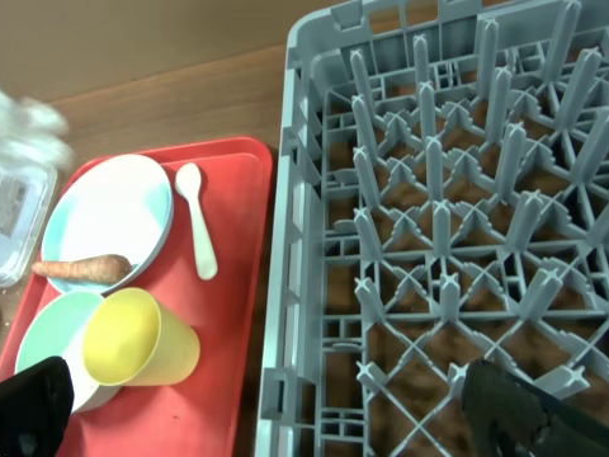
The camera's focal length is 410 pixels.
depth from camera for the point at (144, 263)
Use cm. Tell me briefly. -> The camera is separated from the point at (144, 263) by 42.3cm.
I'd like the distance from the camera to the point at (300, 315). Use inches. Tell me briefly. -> The point at (300, 315) sits 12.1in from the camera.
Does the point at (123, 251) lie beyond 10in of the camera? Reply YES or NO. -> YES
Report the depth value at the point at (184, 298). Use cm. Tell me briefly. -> Relative to the camera, the point at (184, 298) sits at a depth of 40.7cm.
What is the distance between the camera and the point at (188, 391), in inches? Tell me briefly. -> Looking through the camera, the point at (188, 391) is about 14.3in away.
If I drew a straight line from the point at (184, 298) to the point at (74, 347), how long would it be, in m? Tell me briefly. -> The point at (184, 298) and the point at (74, 347) sit about 0.132m from each other.
